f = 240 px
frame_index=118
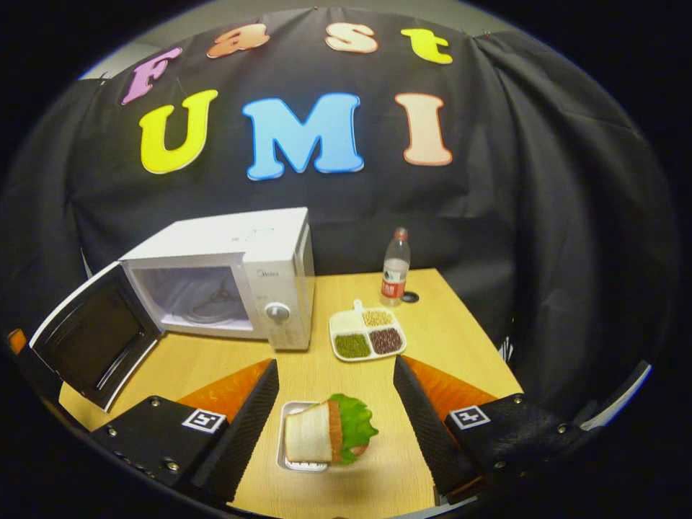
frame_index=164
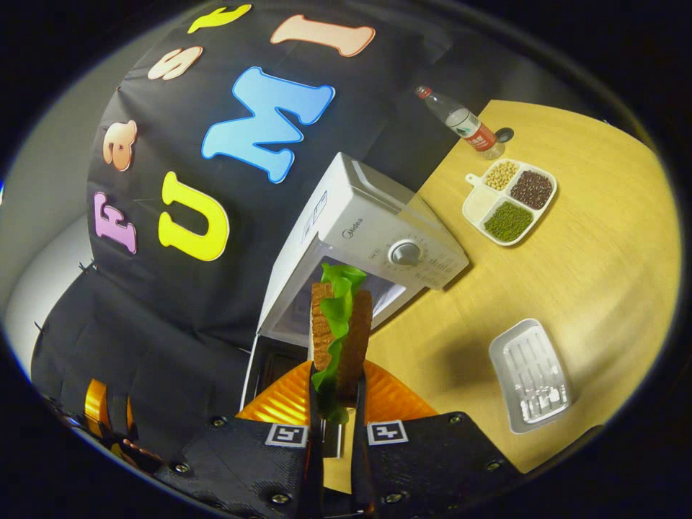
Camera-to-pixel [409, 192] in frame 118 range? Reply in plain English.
Seen from the camera, pixel [409, 192] in frame 118 lies at a depth of 26.6 inches.
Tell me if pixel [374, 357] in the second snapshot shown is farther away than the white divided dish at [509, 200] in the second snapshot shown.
yes
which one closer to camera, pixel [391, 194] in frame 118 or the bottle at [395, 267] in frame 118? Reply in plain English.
Of the bottle at [395, 267] in frame 118 and pixel [391, 194] in frame 118, the one nearer the lens is the bottle at [395, 267] in frame 118.
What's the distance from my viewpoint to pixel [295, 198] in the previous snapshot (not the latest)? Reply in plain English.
The distance from the camera to pixel [295, 198] in the previous snapshot (not the latest) is 25.4 inches.
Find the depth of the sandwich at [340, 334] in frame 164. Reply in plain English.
In camera coordinates, the sandwich at [340, 334] in frame 164 has a depth of 4.3 inches.
